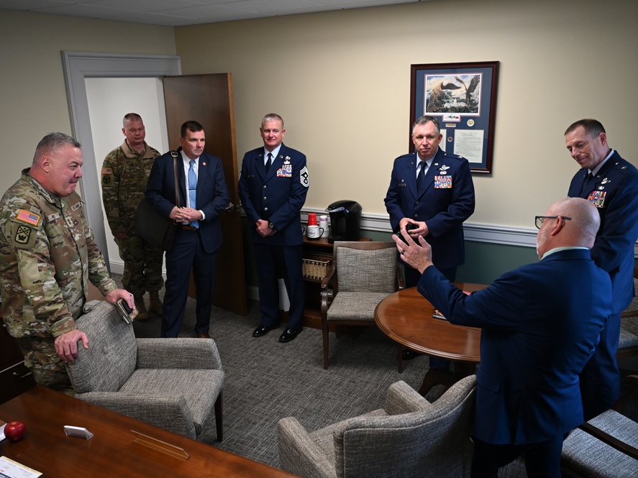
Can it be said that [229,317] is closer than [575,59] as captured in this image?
No

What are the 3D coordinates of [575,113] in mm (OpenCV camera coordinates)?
(1691, -824, 3442)

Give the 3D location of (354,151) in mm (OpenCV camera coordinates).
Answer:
(293, -716, 4242)

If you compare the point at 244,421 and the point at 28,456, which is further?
the point at 244,421

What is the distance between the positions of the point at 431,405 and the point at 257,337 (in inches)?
102

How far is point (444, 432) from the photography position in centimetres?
173

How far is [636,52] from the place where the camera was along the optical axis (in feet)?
10.6

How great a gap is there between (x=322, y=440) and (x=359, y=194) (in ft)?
8.10

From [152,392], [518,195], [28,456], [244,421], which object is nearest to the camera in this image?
[28,456]

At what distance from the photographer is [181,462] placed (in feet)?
5.61

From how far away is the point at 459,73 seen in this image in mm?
3714

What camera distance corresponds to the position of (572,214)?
1.74 metres

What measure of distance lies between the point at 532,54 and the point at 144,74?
311 cm

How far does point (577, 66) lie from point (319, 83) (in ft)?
6.24

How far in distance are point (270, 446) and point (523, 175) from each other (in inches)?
97.6

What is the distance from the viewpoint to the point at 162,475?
5.41 ft

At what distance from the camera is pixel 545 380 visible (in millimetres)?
1744

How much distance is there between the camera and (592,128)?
292 centimetres

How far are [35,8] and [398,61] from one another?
8.28 feet

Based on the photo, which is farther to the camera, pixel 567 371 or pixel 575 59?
pixel 575 59

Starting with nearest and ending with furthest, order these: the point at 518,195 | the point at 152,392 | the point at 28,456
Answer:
the point at 28,456 → the point at 152,392 → the point at 518,195

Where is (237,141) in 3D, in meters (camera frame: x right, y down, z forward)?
(-0.75, -0.90, 4.77)

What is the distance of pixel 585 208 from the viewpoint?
173 cm
